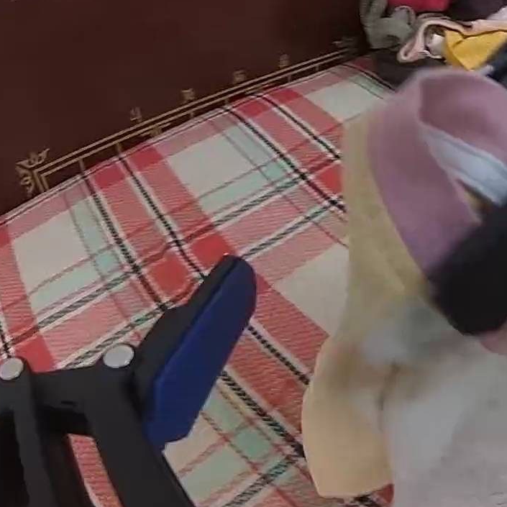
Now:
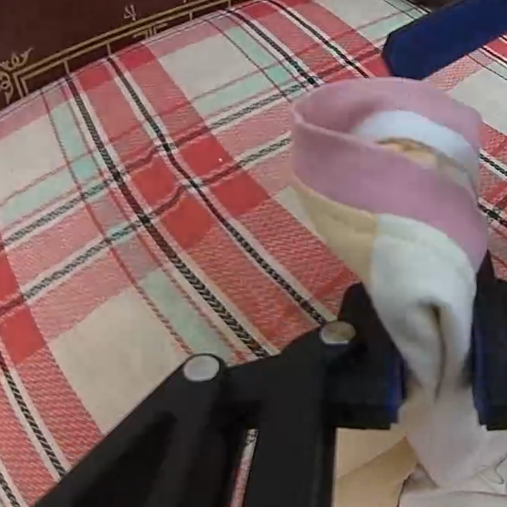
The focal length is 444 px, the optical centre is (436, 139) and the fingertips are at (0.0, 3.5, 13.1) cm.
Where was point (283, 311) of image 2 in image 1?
[284, 383]
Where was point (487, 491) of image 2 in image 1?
out of view
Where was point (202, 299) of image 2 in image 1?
[221, 380]
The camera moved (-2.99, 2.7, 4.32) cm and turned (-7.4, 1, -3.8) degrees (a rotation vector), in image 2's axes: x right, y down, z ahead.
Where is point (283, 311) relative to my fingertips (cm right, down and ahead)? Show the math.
Same point in image 1: (284, 383)
Lens distortion: too large to triangulate
Estimated depth ≈ 24.2 cm
Right of the camera ≈ -9.2 cm
Down from the camera ≈ 10.3 cm
From the fingertips = (right, down, depth) - fingertips = (-9.2, 10.3, 24.2) - (0.0, 3.5, 13.1) = (-9.2, 6.8, 11.1) cm
If I closed now, would that point be between the fingertips? no
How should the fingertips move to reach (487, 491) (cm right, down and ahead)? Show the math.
Same point in image 1: out of view, so can't triangulate
Estimated depth ≈ 17.3 cm
Right of the camera ≈ 2.6 cm
Down from the camera ≈ 18.0 cm
From the fingertips = (right, down, depth) - fingertips = (2.6, 18.0, 17.3) - (0.0, 3.5, 13.1) = (2.6, 14.5, 4.2) cm
If I closed now, would that point be between the fingertips? no
